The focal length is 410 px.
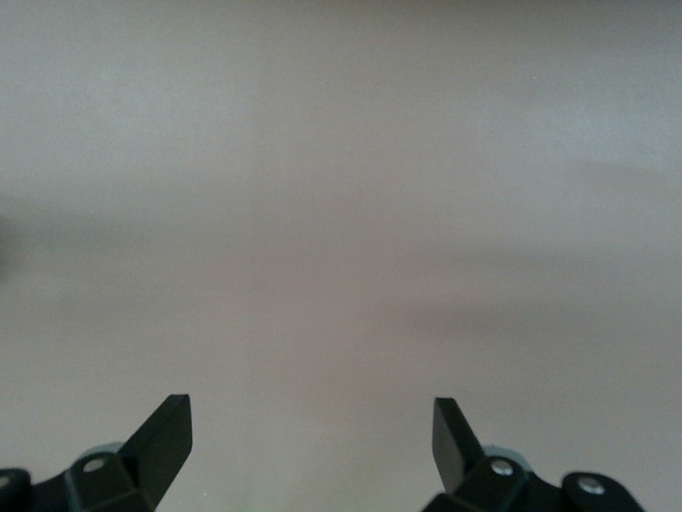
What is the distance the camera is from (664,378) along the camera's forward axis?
2.030 feet

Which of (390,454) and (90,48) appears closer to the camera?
(90,48)

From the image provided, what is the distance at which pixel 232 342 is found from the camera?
1.956ft

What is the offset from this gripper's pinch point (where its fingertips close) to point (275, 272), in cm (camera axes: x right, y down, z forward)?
(-8.4, -3.9, 40.9)

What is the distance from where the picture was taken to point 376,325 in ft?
1.946

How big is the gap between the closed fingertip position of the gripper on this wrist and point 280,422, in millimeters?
510

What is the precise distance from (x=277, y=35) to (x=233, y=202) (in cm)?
21.4

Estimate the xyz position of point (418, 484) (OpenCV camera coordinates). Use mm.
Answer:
(120, 365, 659)

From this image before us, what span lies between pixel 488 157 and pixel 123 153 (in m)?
0.478

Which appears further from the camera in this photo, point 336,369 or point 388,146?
point 336,369

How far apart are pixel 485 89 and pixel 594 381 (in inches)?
18.05

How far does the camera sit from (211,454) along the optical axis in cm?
64.0

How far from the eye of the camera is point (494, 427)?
0.636 m

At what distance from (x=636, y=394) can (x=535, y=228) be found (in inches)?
12.44

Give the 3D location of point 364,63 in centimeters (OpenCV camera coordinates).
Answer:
(2.7, -24.2, 51.2)

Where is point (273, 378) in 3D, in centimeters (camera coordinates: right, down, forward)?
(-10.4, 17.8, 61.1)

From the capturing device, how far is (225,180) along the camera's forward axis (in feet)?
1.782

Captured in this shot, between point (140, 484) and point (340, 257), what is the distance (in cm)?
46.1

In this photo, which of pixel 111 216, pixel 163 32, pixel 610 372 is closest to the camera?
pixel 163 32

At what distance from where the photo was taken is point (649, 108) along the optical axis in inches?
20.78

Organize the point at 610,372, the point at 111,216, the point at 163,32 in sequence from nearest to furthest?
the point at 163,32
the point at 111,216
the point at 610,372

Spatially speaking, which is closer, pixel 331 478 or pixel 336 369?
pixel 336 369

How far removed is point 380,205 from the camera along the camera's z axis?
553 mm

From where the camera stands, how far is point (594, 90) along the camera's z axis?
0.522 meters

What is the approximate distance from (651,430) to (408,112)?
61.6 centimetres

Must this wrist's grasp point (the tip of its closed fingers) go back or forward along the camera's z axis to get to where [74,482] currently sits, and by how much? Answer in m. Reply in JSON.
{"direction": "back", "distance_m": 0.063}

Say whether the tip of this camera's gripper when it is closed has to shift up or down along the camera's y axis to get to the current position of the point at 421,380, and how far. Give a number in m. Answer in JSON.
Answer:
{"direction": "down", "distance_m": 0.123}
